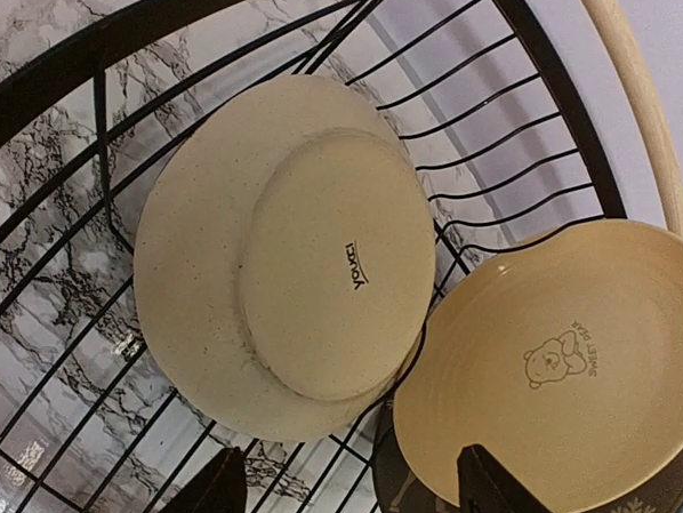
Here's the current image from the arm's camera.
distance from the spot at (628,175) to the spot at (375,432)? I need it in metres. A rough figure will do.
Roughly 0.32 m.
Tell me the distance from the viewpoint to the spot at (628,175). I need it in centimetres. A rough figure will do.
Roughly 29 cm.
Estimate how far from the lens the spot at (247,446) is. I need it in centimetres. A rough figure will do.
Roughly 21 cm.
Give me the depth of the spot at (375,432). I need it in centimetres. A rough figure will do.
Roughly 26 cm.
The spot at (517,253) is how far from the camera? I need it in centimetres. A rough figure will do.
Roughly 26 cm.
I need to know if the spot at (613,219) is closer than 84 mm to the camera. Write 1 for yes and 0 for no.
0
